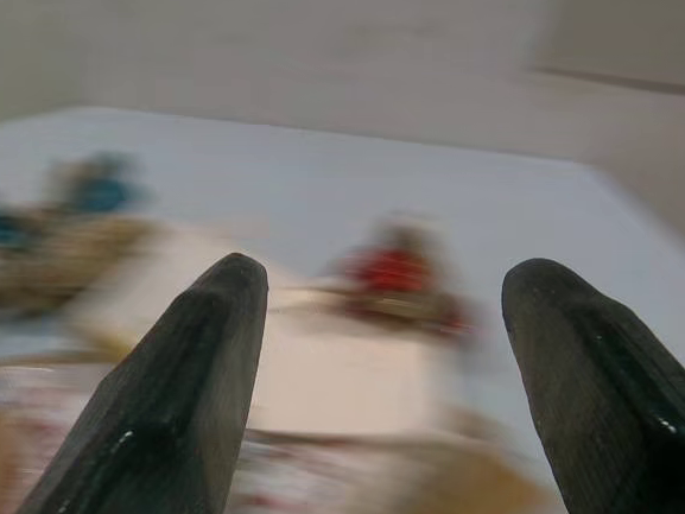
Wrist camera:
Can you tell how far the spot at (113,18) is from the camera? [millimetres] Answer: Approx. 830 millimetres
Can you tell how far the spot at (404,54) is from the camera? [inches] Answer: Approx. 31.7 inches
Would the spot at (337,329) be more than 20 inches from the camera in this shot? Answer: No
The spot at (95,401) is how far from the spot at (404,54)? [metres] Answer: Approx. 0.836 metres
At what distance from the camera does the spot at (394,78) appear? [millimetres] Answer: Approx. 817 millimetres
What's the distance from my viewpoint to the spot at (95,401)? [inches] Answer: Approx. 2.4 inches
